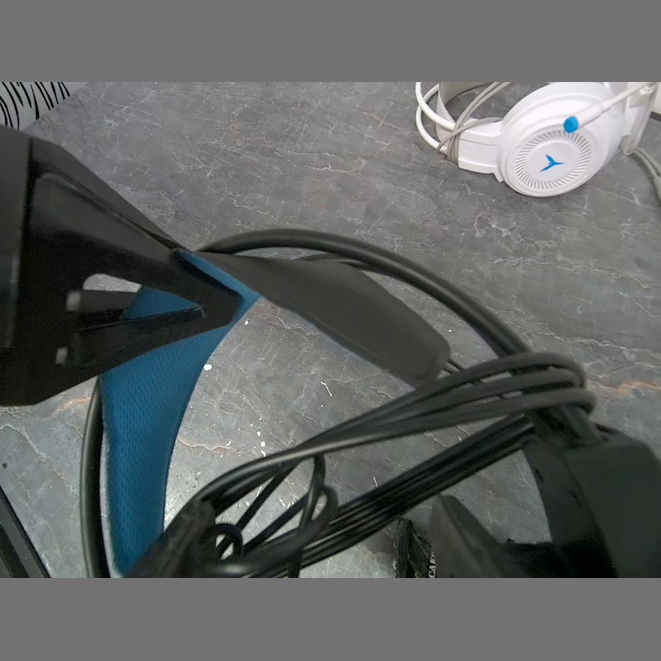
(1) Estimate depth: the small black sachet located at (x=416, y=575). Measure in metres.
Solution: 0.234
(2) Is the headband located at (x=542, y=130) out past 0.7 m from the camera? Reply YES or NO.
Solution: NO.
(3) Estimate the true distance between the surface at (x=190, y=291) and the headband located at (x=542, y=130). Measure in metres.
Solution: 0.318
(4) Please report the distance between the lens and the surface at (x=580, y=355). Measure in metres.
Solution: 0.293
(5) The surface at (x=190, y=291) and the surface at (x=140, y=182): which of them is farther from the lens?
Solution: surface at (x=140, y=182)
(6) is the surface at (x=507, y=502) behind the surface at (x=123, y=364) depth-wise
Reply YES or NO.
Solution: YES.
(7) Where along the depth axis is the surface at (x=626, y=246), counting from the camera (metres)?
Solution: 0.327
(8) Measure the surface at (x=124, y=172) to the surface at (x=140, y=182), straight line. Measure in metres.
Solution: 0.033
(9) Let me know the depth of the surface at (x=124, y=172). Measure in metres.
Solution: 0.417
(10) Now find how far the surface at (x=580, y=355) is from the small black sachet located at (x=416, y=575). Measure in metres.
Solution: 0.215
